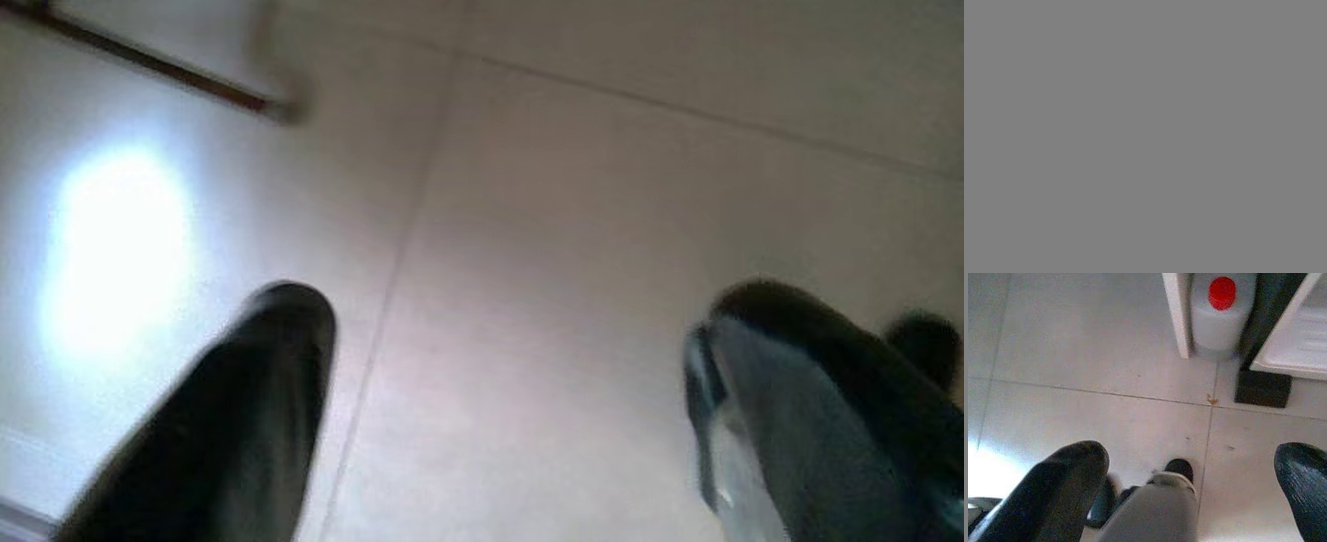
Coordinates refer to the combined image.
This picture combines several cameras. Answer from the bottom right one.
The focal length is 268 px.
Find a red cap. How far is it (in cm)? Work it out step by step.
Pixel: (1222, 307)
Edges: (1208, 293), (1236, 293)
Apparent size = 1236 - 1208 = 28 px
Real size ≈ 4.1 cm
Distance = focal length · real size / apparent size = 268 · 4.1 / 28 = 39.2 cm
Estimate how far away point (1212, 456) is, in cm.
61.1
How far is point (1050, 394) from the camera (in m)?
0.658
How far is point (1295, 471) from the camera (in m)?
0.085
